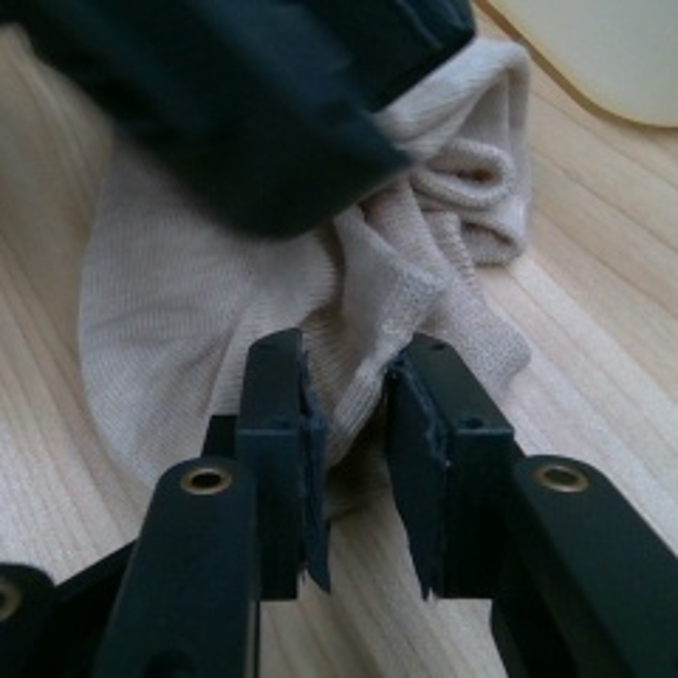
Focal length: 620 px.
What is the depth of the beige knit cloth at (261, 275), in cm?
11.2
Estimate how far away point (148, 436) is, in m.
0.097
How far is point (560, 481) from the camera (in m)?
0.064
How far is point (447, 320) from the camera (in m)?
0.104
